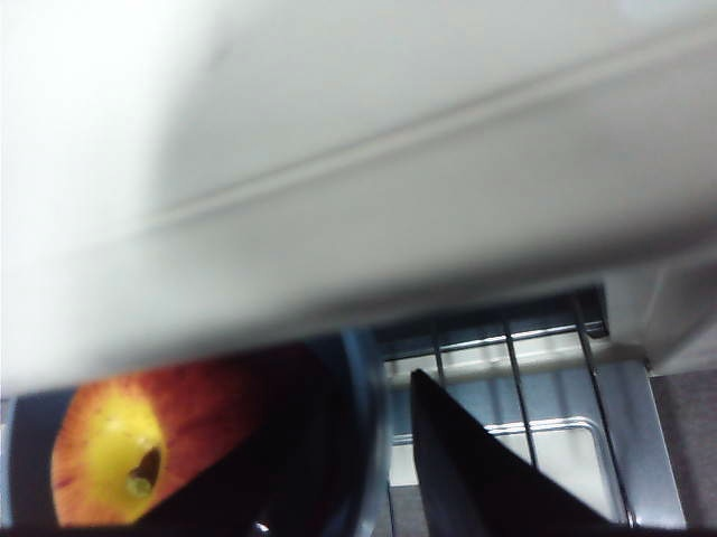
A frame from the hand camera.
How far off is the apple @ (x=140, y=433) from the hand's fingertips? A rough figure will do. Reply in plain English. From the end effector fingertips to the apple @ (x=140, y=433) it is 6 centimeters.
